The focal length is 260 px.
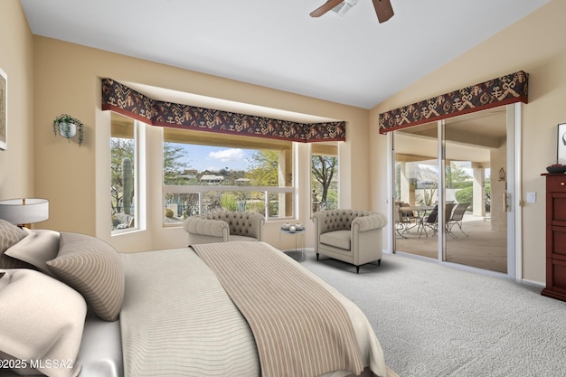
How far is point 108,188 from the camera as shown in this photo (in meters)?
3.35

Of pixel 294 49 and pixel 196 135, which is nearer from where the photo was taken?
pixel 294 49

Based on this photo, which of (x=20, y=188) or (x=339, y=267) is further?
(x=339, y=267)

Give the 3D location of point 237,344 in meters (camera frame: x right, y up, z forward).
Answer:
(-0.18, -0.61, 1.03)

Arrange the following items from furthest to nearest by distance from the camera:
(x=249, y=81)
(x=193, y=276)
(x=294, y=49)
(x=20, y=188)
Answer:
(x=249, y=81) → (x=294, y=49) → (x=20, y=188) → (x=193, y=276)

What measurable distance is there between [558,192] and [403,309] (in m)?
2.13

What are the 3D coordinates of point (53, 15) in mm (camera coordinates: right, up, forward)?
(-2335, 1761, 2666)

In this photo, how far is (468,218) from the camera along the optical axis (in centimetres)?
398

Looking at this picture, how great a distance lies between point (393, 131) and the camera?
494 centimetres

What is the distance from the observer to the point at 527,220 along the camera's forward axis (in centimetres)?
329

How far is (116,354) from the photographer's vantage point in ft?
3.14

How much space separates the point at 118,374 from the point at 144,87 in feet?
11.7

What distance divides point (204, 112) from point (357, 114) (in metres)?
2.95

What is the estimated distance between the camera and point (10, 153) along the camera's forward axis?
2270 mm

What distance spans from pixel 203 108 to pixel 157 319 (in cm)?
392

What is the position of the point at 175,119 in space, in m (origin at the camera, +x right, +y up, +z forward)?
(-1.74, 1.12, 4.25)

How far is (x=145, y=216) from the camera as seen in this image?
4.08m

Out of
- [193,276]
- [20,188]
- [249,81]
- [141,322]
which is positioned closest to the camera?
[141,322]

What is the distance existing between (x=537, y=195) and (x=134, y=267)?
440 cm

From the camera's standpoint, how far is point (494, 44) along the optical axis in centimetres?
360

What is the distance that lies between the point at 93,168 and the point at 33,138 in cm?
62

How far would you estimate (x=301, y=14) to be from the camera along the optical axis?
2929 mm
